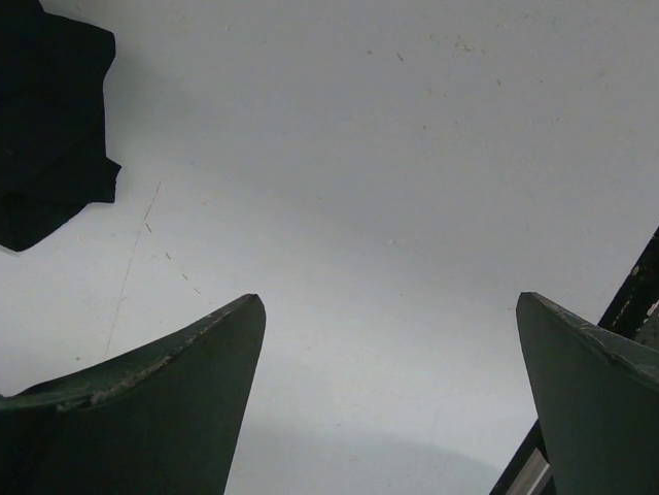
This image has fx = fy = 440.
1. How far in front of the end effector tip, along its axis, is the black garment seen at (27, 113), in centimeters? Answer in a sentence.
The remaining forward travel before the fingers are even with the black garment seen at (27, 113) is 10.2 cm.
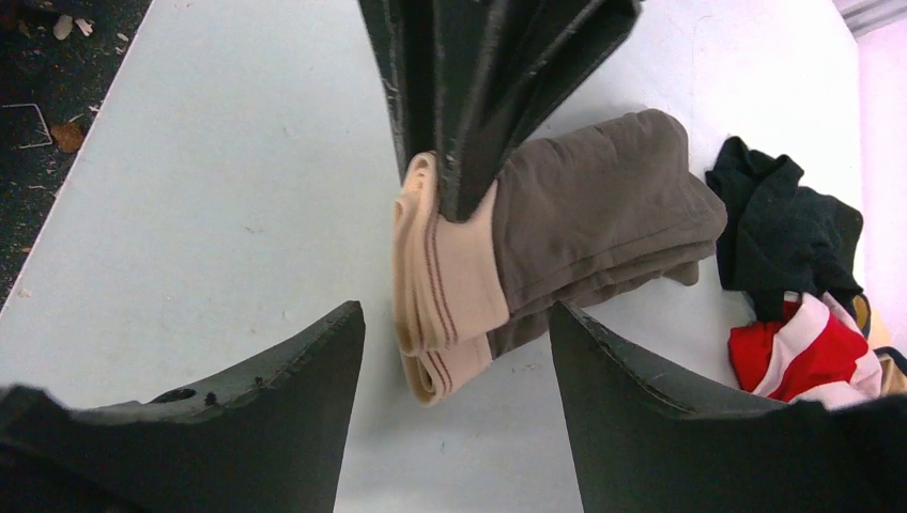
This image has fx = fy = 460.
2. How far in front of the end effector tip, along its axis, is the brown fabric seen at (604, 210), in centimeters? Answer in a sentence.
The remaining forward travel before the fingers are even with the brown fabric seen at (604, 210) is 8.1 cm.
